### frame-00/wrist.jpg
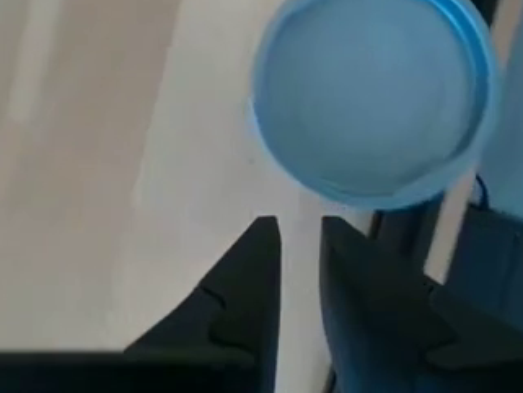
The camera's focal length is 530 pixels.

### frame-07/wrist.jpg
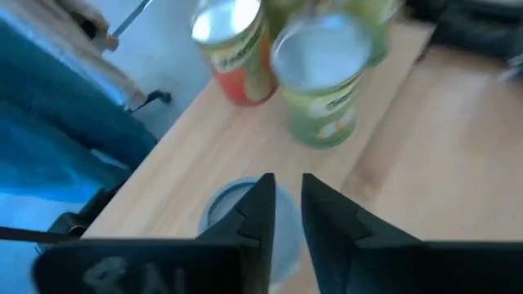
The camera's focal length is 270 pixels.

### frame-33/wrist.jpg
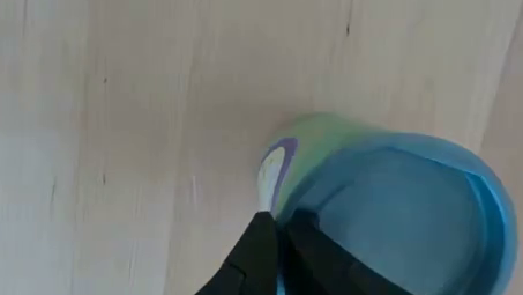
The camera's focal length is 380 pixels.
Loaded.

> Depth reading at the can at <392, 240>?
Close to 0.116 meters.
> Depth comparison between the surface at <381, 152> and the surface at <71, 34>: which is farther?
It's the surface at <71, 34>.
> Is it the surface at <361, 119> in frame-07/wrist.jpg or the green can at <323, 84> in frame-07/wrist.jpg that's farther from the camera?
The surface at <361, 119> in frame-07/wrist.jpg lies farther out.
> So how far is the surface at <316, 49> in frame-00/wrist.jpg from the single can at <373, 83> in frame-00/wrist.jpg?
About 0.017 meters.
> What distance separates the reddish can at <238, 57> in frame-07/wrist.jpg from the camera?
Around 0.233 meters.
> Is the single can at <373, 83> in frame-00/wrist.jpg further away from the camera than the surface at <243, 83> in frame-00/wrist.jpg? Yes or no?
no
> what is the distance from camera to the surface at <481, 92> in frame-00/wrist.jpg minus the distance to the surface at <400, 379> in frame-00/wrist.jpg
Around 0.070 meters, I think.
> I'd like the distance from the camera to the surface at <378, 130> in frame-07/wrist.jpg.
The camera is 0.299 meters from the surface at <378, 130> in frame-07/wrist.jpg.
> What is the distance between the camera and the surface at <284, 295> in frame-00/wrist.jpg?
Depth: 0.223 meters.
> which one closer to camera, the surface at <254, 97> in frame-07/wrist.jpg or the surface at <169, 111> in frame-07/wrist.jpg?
The surface at <254, 97> in frame-07/wrist.jpg is closer.
